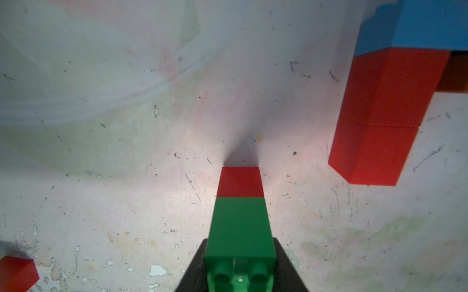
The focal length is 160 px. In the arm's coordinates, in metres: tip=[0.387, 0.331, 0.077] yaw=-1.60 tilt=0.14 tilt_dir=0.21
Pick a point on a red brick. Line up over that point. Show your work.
Red brick: pixel (240, 182)
Going straight down, the gripper lands at: (239, 185)
Error right in the image ≈ 0.000 m
Error up in the image ≈ 0.019 m
Image right, in the arm's axes = (cos(yaw), sin(yaw)) = (cos(-1.60), sin(-1.60)) = (-0.029, -1.000)
Image up, in the arm's axes = (-sin(yaw), cos(yaw)) = (1.000, -0.029)
Move = error right · image right + error up · image up = 0.000 · (-0.029, -1.000) + 0.019 · (1.000, -0.029) = (0.019, -0.001) m
Target = tip + move = (0.387, 0.331) + (0.019, -0.001) = (0.406, 0.330) m
Distance to move = √(0.019² + (-0.001)²) = 0.019 m
Already lined up (within 0.02 m)? 0.019 < 0.02, so yes
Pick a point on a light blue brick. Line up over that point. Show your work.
Light blue brick: pixel (415, 27)
Going straight down, the gripper lands at: (239, 185)
Error right in the image ≈ 0.092 m
Error up in the image ≈ 0.109 m
Image right, in the arm's axes = (cos(yaw), sin(yaw)) = (cos(-1.60), sin(-1.60)) = (-0.029, -1.000)
Image up, in the arm's axes = (-sin(yaw), cos(yaw)) = (1.000, -0.029)
Move = error right · image right + error up · image up = 0.092 · (-0.029, -1.000) + 0.109 · (1.000, -0.029) = (0.106, -0.095) m
Target = tip + move = (0.387, 0.331) + (0.106, -0.095) = (0.493, 0.236) m
Distance to move = √(0.106² + (-0.095)²) = 0.142 m
Already lined up (within 0.02 m)? 0.142 ≥ 0.02, so no
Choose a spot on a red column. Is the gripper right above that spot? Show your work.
Red column: pixel (380, 114)
Going straight down, the gripper lands at: (239, 185)
Error right in the image ≈ 0.086 m
Error up in the image ≈ 0.067 m
Image right, in the arm's axes = (cos(yaw), sin(yaw)) = (cos(-1.60), sin(-1.60)) = (-0.029, -1.000)
Image up, in the arm's axes = (-sin(yaw), cos(yaw)) = (1.000, -0.029)
Move = error right · image right + error up · image up = 0.086 · (-0.029, -1.000) + 0.067 · (1.000, -0.029) = (0.065, -0.088) m
Target = tip + move = (0.387, 0.331) + (0.065, -0.088) = (0.452, 0.243) m
Distance to move = √(0.065² + (-0.088)²) = 0.109 m
Lined up (within 0.02 m)? 0.109 ≥ 0.02, so no
